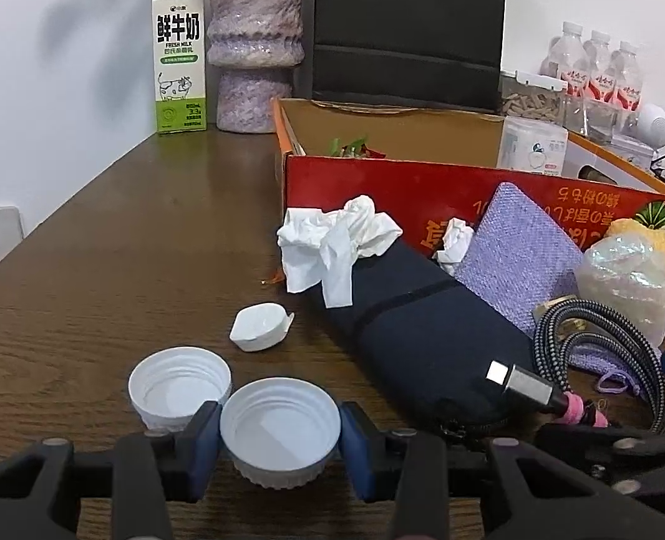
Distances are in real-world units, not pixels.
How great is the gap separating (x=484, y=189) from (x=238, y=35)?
426 mm

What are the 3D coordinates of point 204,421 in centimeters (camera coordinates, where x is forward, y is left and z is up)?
(12.0, 3.5, -4.2)

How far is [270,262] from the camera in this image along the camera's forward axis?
300 millimetres

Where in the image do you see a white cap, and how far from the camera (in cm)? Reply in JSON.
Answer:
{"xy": [280, 433], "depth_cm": 13.5}

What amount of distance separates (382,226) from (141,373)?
13.4 centimetres

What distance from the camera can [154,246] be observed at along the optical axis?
0.311 meters

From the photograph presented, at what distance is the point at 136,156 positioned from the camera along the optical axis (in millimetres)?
518

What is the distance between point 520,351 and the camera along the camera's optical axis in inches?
7.57

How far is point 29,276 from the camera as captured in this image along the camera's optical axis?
0.876 feet

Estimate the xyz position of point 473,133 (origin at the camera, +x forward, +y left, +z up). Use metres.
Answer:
(0.496, -0.161, 0.154)

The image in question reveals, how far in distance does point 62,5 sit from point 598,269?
840 millimetres

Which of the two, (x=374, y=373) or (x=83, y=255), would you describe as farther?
(x=83, y=255)

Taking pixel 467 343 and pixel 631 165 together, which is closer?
pixel 467 343

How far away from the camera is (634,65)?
2.078ft

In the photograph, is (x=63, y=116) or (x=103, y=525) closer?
(x=103, y=525)

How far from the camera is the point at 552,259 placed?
26.1 centimetres

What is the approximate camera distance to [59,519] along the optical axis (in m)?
0.063

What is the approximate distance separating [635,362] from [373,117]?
0.361 meters
